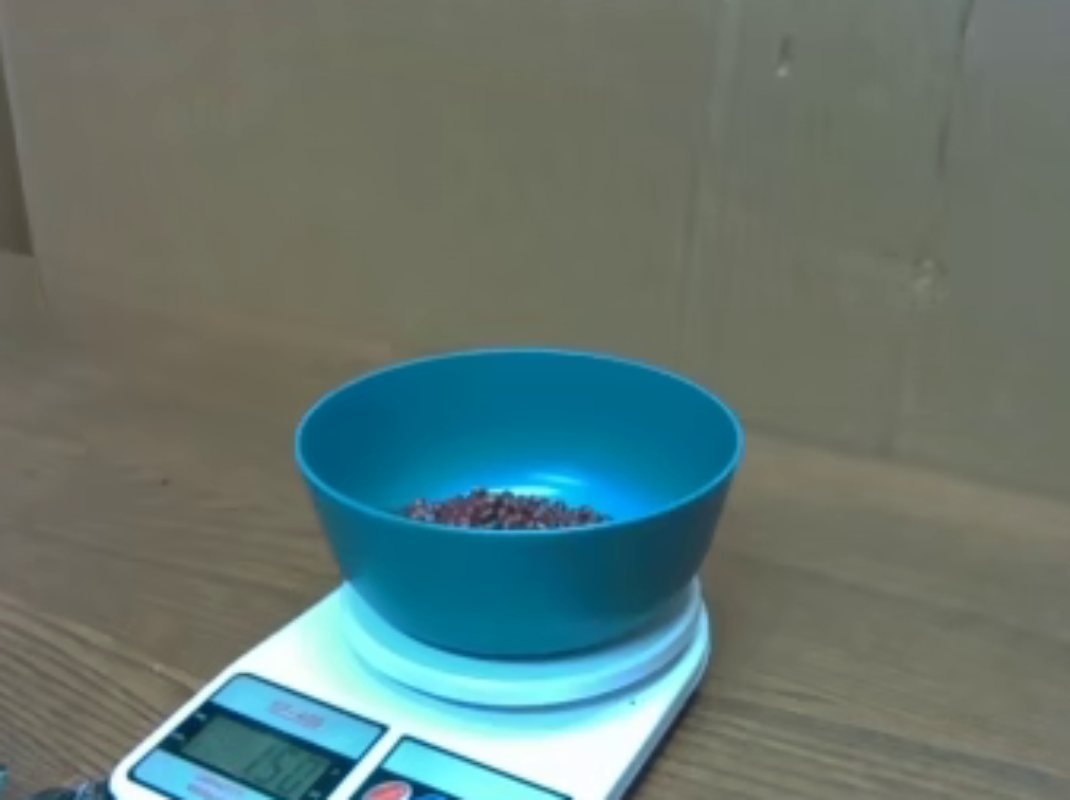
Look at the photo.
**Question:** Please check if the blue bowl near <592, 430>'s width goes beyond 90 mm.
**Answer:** Yes.

